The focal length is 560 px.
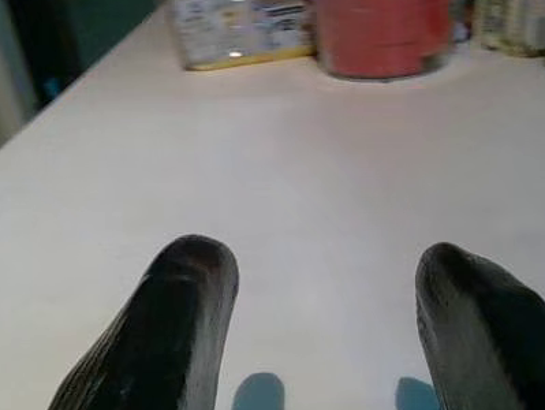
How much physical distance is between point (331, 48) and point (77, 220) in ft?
0.855

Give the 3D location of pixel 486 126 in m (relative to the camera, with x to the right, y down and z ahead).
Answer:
(0.129, -0.047, 0.333)

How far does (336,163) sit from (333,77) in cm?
17.4

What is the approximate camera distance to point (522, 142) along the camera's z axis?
306 mm

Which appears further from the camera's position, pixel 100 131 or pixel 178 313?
pixel 100 131

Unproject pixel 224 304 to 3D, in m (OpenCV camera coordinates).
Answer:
(-0.009, 0.018, 0.101)

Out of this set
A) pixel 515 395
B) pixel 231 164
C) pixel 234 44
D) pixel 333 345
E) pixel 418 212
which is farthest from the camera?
pixel 234 44

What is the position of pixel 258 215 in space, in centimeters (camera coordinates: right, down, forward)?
(-0.6, 0.5, 27.0)

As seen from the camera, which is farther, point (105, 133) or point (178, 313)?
point (105, 133)

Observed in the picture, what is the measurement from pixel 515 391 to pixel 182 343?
0.131ft

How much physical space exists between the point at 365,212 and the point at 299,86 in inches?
8.67

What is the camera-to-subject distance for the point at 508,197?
0.253m

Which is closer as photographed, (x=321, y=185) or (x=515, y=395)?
(x=515, y=395)

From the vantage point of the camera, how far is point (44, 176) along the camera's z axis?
13.80 inches

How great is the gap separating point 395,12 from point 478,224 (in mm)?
233

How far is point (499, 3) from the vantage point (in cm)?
46.2

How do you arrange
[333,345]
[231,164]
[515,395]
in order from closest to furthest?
[515,395] → [333,345] → [231,164]

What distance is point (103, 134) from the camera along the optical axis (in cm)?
41.0

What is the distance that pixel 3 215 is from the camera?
0.308 meters

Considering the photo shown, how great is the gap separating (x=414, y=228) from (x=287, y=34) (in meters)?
0.339

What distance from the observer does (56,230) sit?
0.284 meters

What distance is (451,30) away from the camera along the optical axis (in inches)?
17.45

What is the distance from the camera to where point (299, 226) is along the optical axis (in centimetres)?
25.5
